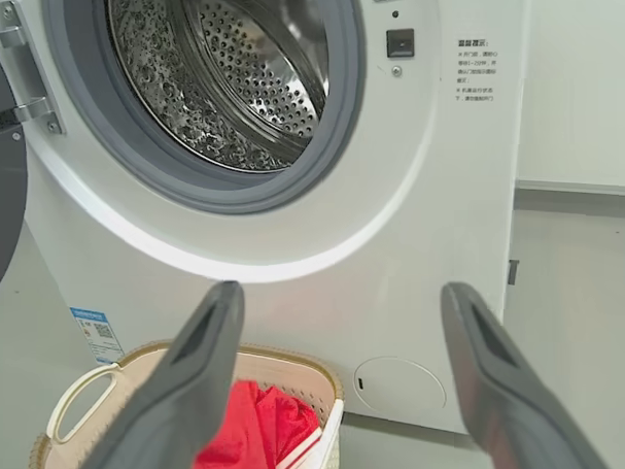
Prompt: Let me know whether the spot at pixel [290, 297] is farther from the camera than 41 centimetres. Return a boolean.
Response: True

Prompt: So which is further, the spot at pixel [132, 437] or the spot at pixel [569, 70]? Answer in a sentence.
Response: The spot at pixel [569, 70] is further away.

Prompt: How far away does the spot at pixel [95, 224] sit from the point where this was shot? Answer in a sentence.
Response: Its depth is about 57.2 centimetres.

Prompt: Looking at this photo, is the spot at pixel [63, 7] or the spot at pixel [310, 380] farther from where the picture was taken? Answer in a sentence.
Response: The spot at pixel [310, 380] is the farther one.

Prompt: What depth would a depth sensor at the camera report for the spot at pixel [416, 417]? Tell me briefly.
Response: Around 56.8 centimetres.

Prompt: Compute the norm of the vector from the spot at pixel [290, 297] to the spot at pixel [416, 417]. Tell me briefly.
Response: approx 20.2 centimetres

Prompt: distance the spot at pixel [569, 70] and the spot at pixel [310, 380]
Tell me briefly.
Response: Approximately 69.6 centimetres.

